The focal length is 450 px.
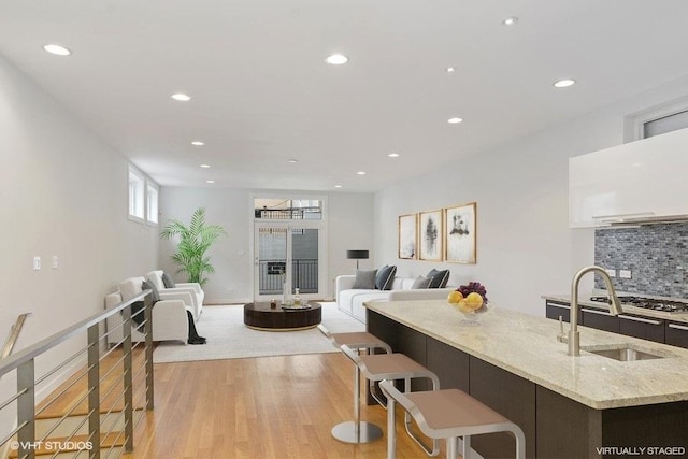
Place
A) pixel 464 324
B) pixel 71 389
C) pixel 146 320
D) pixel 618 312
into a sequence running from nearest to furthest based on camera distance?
pixel 618 312 → pixel 464 324 → pixel 146 320 → pixel 71 389

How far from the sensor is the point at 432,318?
2822 mm

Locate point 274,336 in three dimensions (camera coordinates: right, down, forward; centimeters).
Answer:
(-99, 154, 646)

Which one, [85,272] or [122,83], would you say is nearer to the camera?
[122,83]

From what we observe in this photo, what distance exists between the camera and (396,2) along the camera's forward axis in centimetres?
243

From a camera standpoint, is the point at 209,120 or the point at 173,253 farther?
the point at 173,253

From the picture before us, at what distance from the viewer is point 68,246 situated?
4.44m

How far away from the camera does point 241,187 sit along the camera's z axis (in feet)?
32.7

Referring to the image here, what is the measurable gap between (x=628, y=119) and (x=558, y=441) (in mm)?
3274

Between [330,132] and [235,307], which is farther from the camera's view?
[235,307]

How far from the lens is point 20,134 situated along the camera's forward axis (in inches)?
138

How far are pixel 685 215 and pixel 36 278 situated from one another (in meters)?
4.95

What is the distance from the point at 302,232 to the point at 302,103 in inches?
261

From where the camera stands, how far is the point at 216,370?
15.8 feet

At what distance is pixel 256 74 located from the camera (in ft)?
11.3

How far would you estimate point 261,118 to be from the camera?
4621 millimetres

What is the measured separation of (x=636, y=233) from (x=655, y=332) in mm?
1188

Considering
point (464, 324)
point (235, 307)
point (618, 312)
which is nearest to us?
point (618, 312)

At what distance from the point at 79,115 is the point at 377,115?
3.04 meters

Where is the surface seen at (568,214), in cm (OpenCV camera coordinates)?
(230, -15, 462)

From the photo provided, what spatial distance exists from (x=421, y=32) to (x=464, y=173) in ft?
13.7

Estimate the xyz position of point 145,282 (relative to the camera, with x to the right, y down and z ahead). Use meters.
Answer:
(-2.71, 0.72, 6.16)

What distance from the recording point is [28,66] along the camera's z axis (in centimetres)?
332
